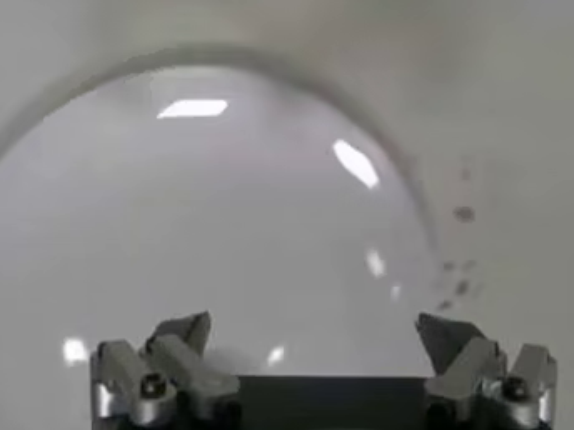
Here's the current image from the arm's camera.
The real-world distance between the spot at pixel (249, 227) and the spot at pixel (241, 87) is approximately 94 millimetres.
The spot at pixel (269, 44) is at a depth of 390 millimetres.
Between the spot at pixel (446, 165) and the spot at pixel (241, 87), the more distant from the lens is the spot at pixel (446, 165).
